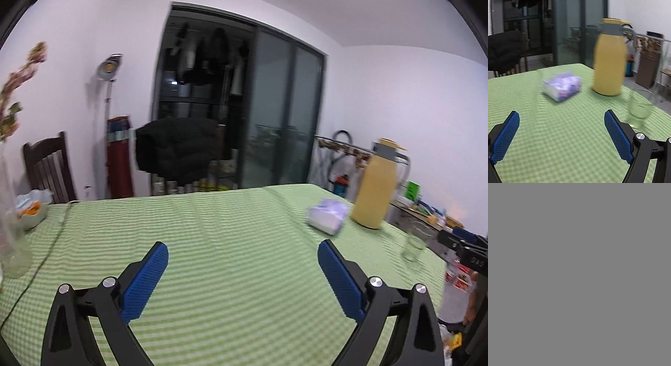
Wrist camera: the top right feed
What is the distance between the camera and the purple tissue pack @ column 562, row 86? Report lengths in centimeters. 46.5 centimeters
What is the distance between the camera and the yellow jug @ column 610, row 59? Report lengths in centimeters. 44.7 centimeters
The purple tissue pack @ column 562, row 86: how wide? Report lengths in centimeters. 10.5 centimeters
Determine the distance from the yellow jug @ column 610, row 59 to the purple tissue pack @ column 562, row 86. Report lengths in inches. 8.4 inches
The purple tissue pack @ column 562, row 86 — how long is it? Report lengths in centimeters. 14.9 centimeters
